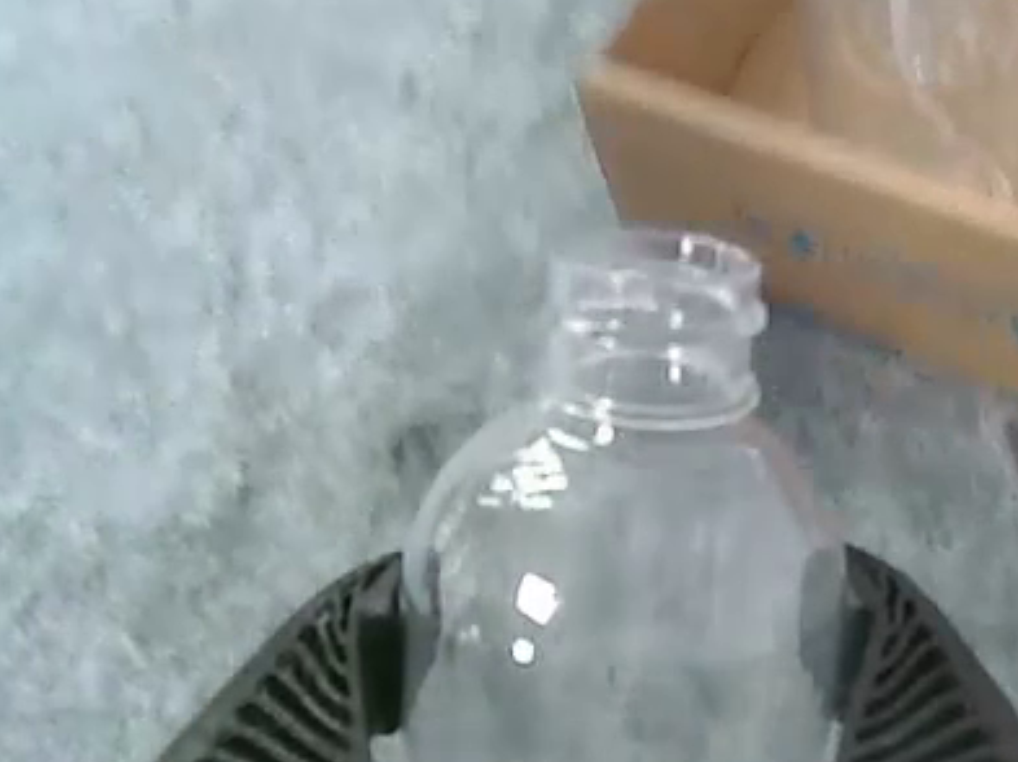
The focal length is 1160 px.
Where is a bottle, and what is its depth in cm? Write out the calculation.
Pixel: (628, 555)
Edges: (406, 610), (836, 637)
Size in pixels = √((836 − 406)² + (637 − 610)²) = 431 px
True size ≈ 4.5 cm
Distance from the camera = focal length × true size ÷ size in pixels = 1160 × 4.5 ÷ 431 = 12.1 cm
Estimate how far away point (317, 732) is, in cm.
9.9
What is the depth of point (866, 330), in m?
0.262
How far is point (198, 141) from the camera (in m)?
0.320
